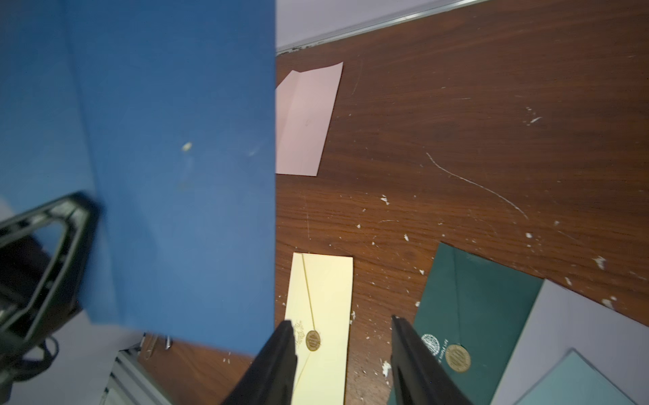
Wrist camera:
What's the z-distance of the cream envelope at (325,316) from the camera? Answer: It's about 0.336 meters away.
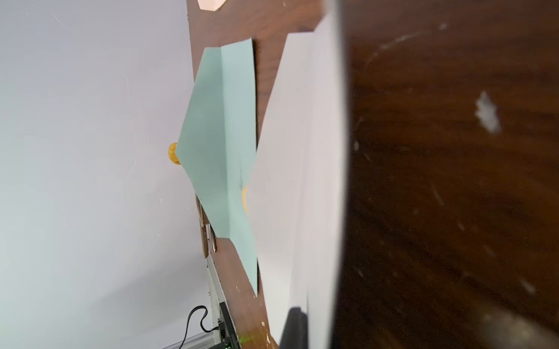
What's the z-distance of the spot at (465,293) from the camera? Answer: It's about 0.072 meters away.
